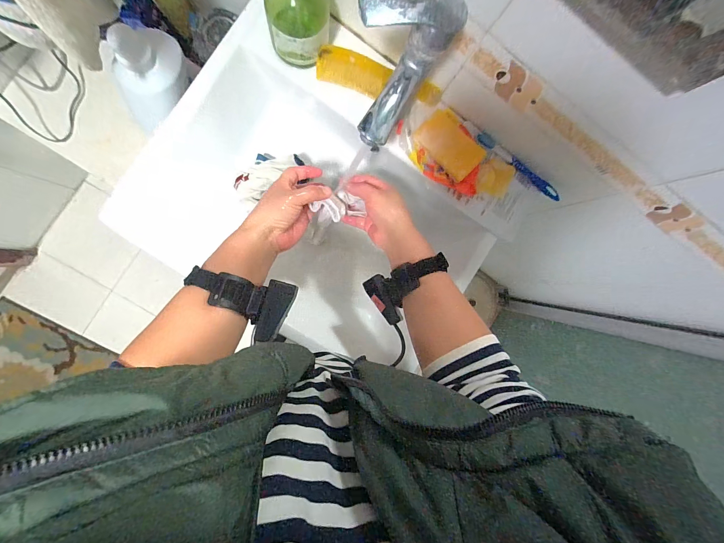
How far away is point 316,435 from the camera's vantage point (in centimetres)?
20.7

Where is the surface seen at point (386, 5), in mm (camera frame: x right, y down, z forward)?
(23, -243, 280)

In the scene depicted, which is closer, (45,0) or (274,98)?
(45,0)

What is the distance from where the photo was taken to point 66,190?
3.455 ft

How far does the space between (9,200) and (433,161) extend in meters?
1.24

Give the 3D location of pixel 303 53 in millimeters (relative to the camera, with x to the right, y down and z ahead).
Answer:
(-81, -302, 427)

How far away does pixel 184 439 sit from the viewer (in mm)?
130

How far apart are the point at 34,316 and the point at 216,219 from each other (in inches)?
42.12

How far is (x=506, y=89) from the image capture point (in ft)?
1.31

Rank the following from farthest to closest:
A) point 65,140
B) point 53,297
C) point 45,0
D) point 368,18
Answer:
point 53,297 → point 65,140 → point 45,0 → point 368,18

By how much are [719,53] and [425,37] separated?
9.35 inches

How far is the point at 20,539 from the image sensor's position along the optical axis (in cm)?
9.8

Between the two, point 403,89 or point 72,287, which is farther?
point 72,287

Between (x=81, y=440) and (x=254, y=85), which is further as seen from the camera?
(x=254, y=85)

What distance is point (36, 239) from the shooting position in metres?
1.05

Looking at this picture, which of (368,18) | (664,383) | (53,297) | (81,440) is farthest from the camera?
(53,297)

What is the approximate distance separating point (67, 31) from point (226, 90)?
0.17 meters

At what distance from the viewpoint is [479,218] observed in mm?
508

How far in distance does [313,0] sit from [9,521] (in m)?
0.55

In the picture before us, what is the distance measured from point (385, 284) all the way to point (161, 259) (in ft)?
1.24

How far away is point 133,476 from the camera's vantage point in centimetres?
11.7

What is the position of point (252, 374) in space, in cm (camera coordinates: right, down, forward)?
(-6.2, 5.9, 17.4)

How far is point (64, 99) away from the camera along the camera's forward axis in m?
0.75
